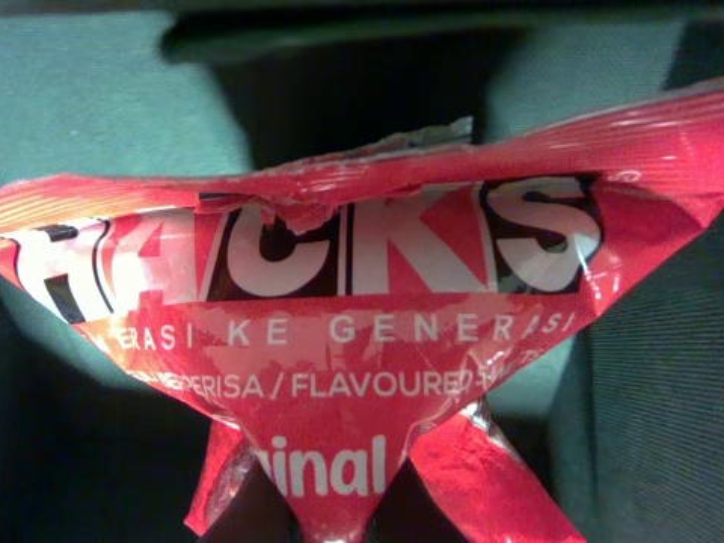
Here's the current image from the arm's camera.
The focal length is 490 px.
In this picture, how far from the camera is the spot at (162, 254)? 7.4 centimeters.
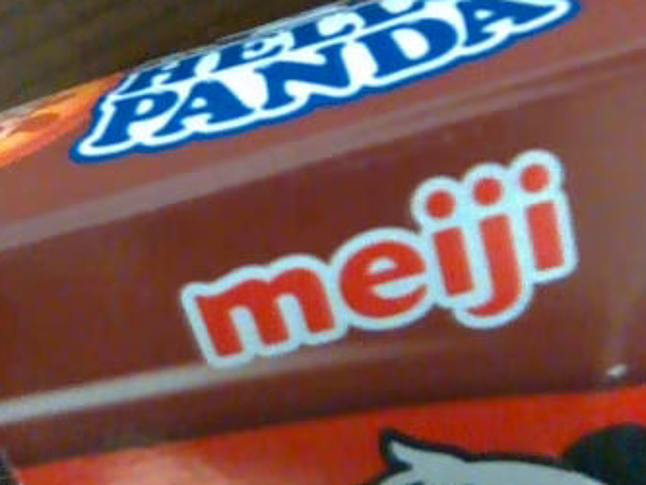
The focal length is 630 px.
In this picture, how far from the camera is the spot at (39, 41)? 7.5 centimeters.
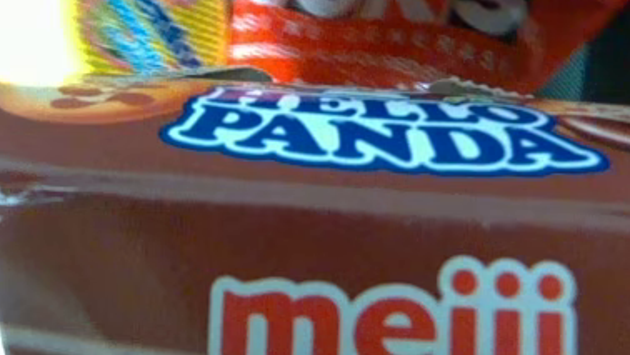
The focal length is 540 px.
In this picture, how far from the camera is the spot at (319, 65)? 14.4 centimeters.
